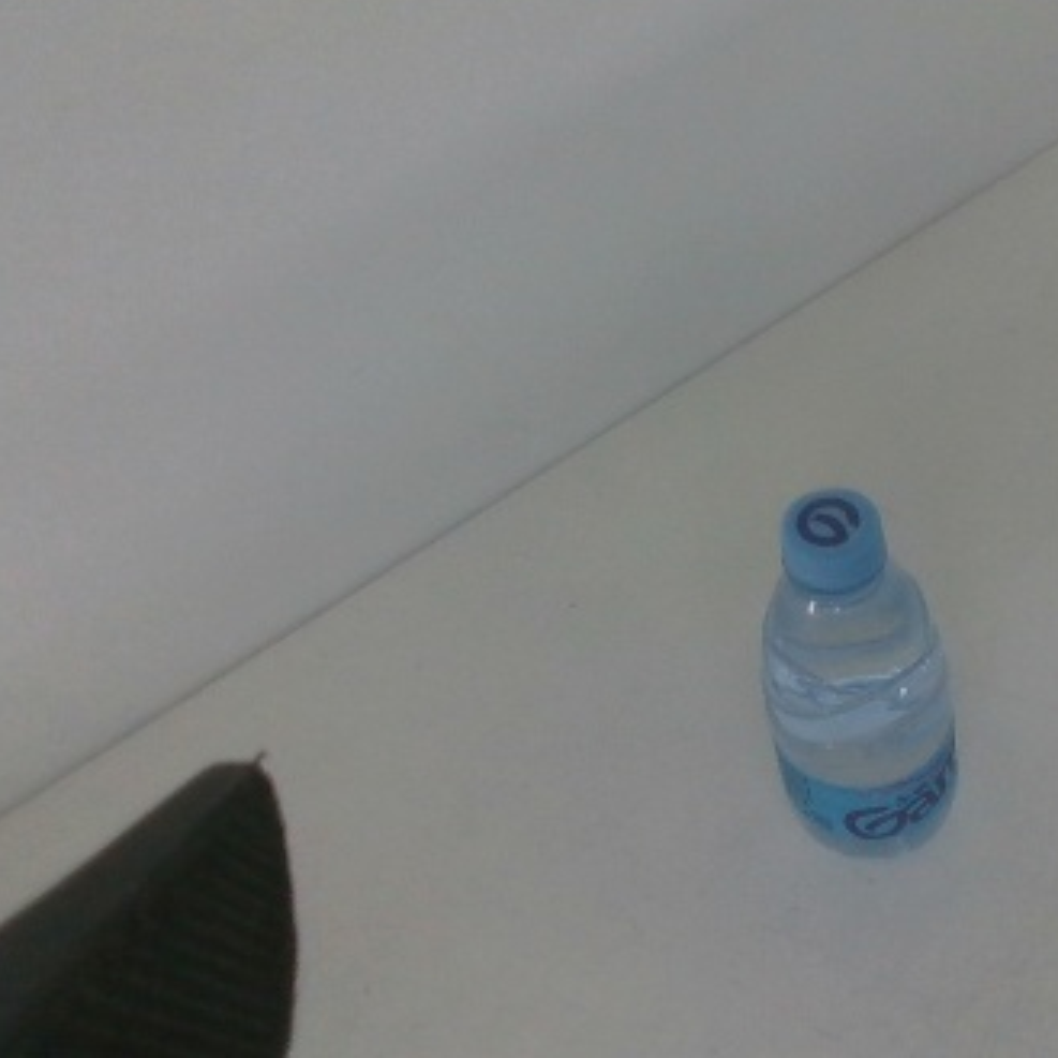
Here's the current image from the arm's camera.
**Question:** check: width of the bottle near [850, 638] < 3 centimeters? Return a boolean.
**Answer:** false

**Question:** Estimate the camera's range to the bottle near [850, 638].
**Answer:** 45.9 centimeters

